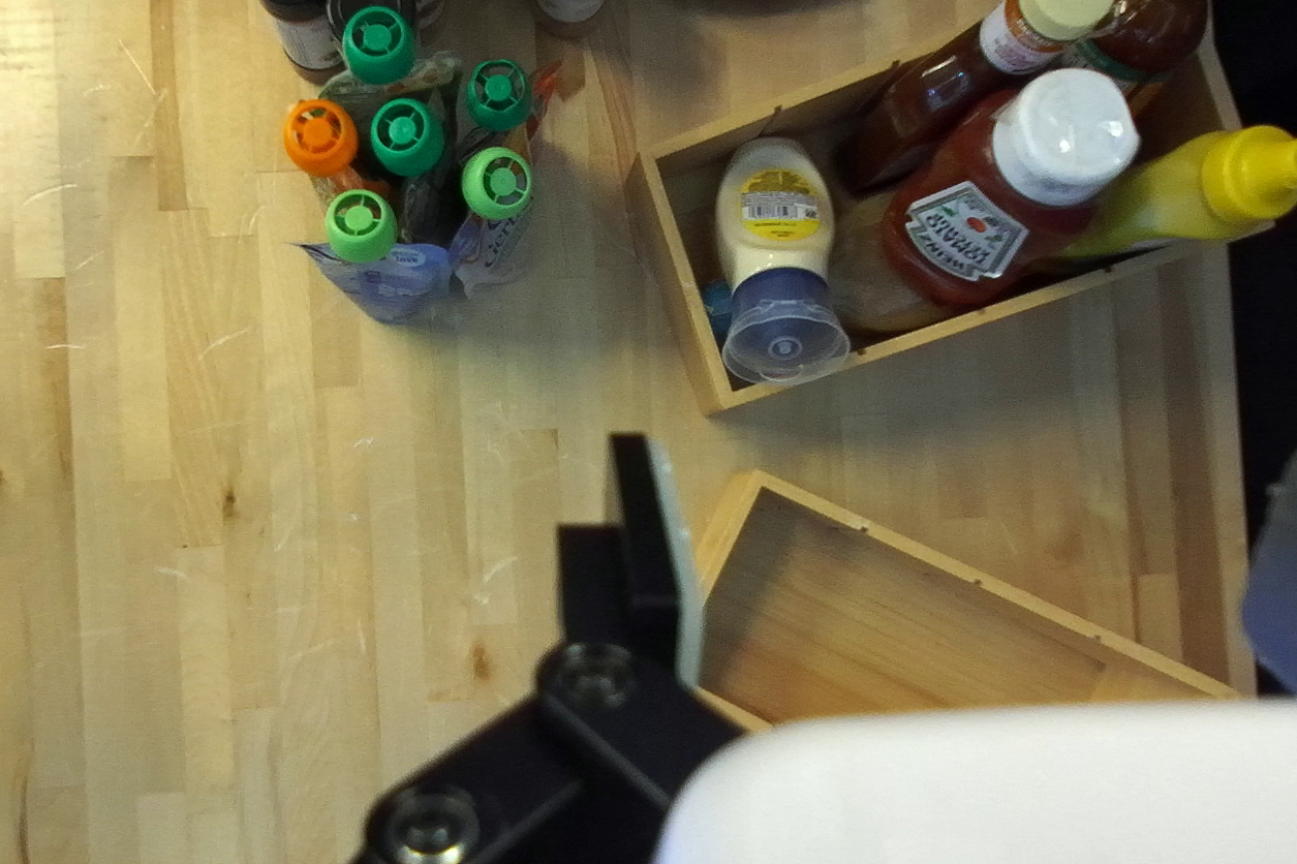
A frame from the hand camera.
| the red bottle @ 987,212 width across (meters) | 0.071 |
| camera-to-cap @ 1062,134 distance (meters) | 0.443 |
